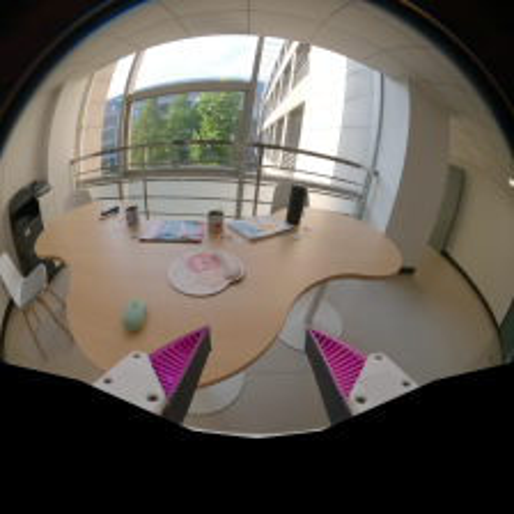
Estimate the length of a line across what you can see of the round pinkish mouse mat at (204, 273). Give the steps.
Physical span ≈ 24.6 cm
Edge pixels: (168, 273), (244, 273)
Apparent span = 244 - 168 = 76 px
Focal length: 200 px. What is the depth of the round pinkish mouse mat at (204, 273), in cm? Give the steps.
Distance from the camera = focal length × physical span / apparent span = 200 × 24.6 / 76 = 64.7 cm
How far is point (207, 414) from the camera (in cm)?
79.8
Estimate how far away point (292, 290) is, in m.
0.61
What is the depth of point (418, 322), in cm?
145.0
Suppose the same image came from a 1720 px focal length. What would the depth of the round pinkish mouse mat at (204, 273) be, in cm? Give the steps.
Distance from the camera = focal length × physical span / apparent span = 1720 × 24.6 / 76 = 556.7 cm
